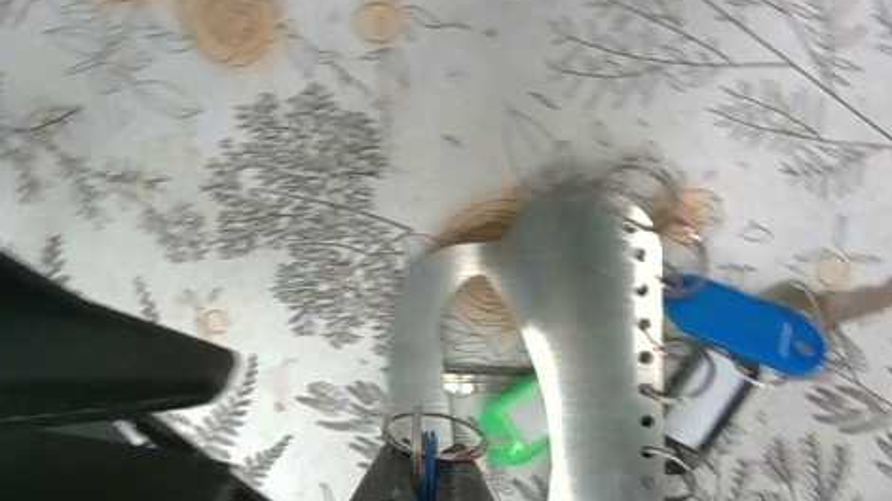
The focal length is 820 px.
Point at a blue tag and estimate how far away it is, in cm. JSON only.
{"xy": [746, 325], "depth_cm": 23.7}
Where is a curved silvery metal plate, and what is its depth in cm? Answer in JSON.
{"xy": [574, 266], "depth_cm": 24.1}
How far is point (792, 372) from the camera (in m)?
0.234
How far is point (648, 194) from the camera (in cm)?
24.1
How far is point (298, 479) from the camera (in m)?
0.270
